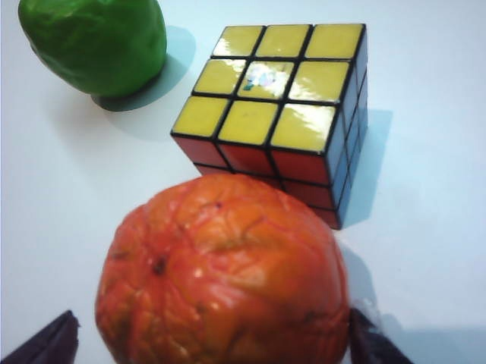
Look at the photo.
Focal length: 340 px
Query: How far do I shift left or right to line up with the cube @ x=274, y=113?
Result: 1.7 centimetres right or so.
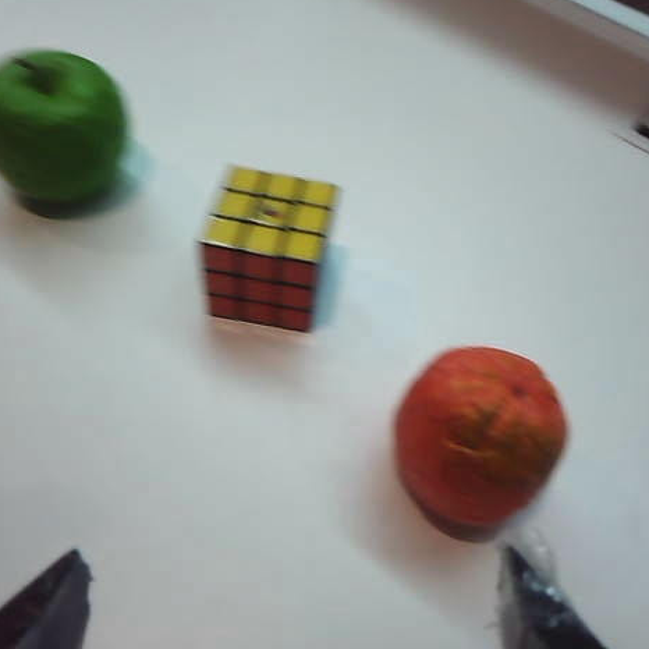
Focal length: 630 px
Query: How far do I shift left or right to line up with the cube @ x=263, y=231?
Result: 4.4 centimetres left or so.
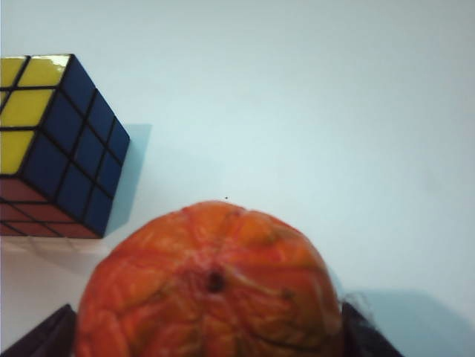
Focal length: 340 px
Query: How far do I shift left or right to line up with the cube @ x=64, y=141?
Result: 6.0 centimetres left or so.
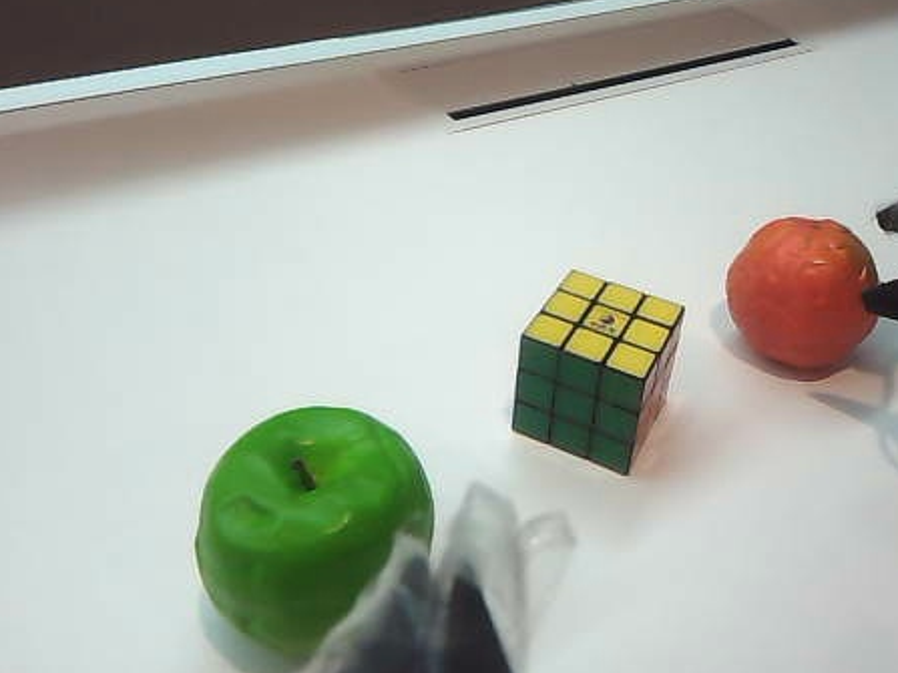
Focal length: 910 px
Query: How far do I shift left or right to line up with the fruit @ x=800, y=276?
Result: 14.1 centimetres right or so.
